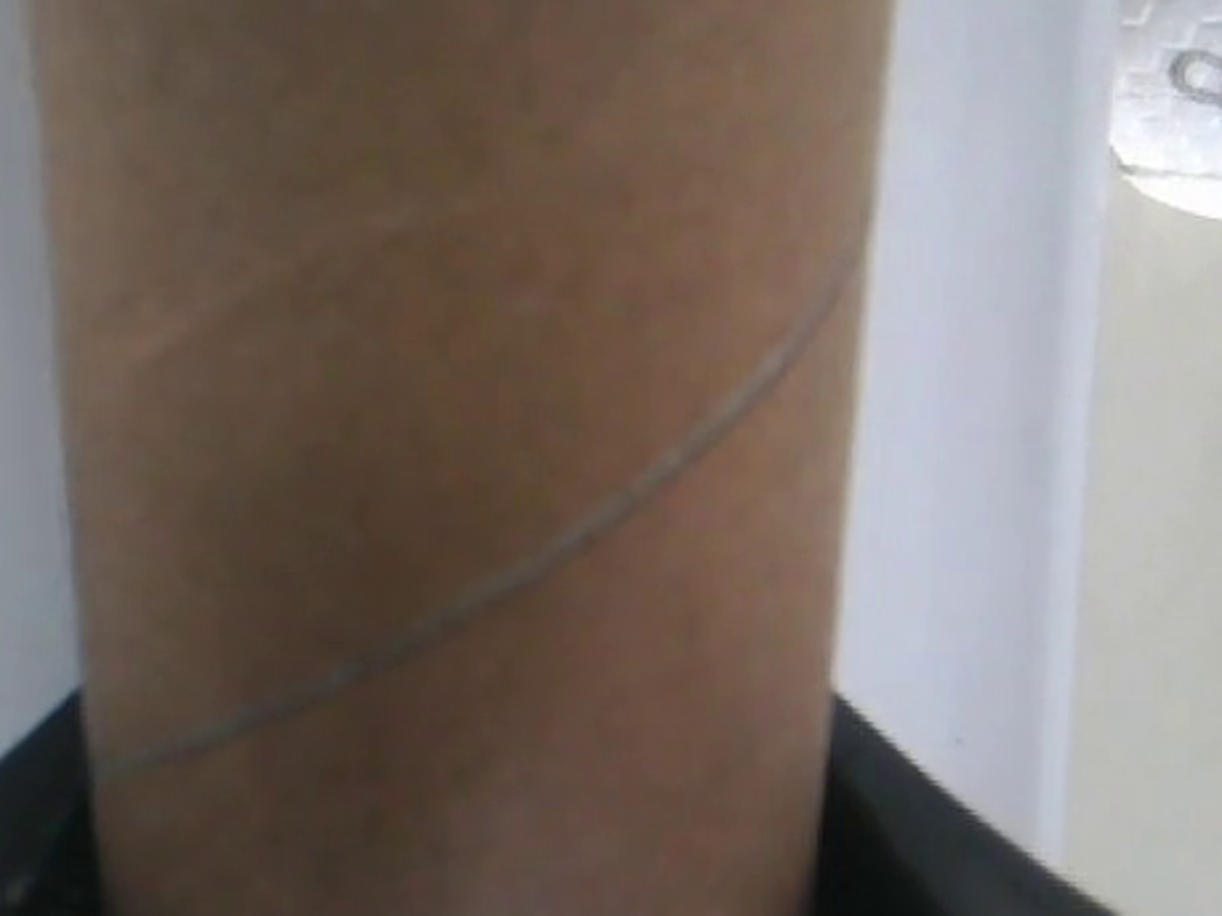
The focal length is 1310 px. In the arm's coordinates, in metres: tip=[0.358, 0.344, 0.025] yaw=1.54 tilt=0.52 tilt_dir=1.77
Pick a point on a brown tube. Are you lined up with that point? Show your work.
Brown tube: pixel (461, 123)
Where the gripper would land: (329, 621)
Error right in the image ≈ -0.024 m, after correcting for the viewing angle (in raw pixels, the point is right of the landing spot)
Error up in the image ≈ 0.057 m
Image right, in the arm's axes = (cos(yaw), sin(yaw)) = (cos(1.54), sin(1.54)) = (0.031, 1.000)
Image up, in the arm's axes = (-sin(yaw), cos(yaw)) = (-1.000, 0.031)
Move = error right · image right + error up · image up = -0.024 · (0.031, 1.000) + 0.057 · (-1.000, 0.031) = (-0.058, -0.022) m
New position = tip + move = (0.358, 0.344) + (-0.058, -0.022) = (0.300, 0.322) m
Distance to move = √((-0.058)² + (-0.022)²) = 0.062 m
Lined up (within 0.02 m)? 0.062 ≥ 0.02, so no
